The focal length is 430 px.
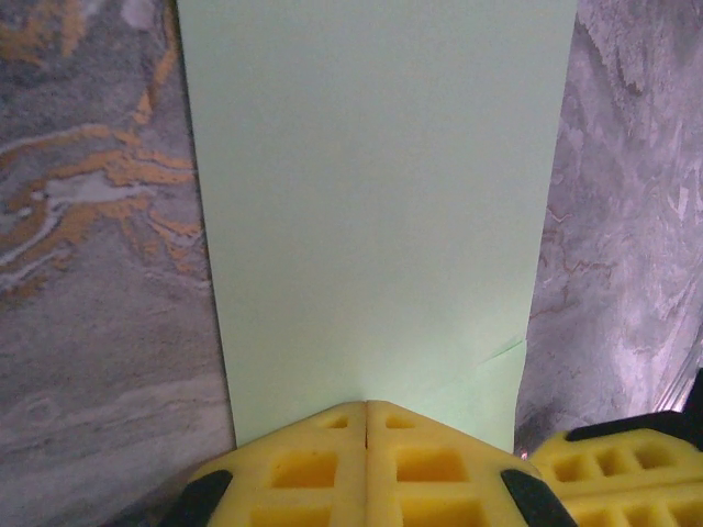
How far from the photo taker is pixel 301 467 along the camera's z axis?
72mm

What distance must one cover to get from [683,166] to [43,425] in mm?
327

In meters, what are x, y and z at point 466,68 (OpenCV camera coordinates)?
(0.024, -0.043, 0.094)

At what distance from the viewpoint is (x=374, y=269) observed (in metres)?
0.09

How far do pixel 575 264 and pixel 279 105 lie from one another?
142 millimetres

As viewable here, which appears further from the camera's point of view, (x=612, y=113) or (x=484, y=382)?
(x=612, y=113)

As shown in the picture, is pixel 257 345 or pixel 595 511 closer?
pixel 257 345

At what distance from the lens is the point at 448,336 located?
0.11m

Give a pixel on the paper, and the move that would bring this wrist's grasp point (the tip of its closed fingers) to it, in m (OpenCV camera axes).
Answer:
[374,198], offset (0.002, -0.048, -0.010)

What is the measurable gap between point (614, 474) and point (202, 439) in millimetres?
128

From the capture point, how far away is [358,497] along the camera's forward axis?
0.06 m

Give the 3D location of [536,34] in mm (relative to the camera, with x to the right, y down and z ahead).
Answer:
(47, -60, 112)

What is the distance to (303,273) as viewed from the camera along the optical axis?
0.246 feet

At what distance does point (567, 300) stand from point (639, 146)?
0.09 metres

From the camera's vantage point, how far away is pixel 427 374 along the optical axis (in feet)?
0.35

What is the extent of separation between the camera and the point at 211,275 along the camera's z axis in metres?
0.06

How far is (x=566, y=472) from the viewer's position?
0.14m

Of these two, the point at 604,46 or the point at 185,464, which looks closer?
the point at 185,464
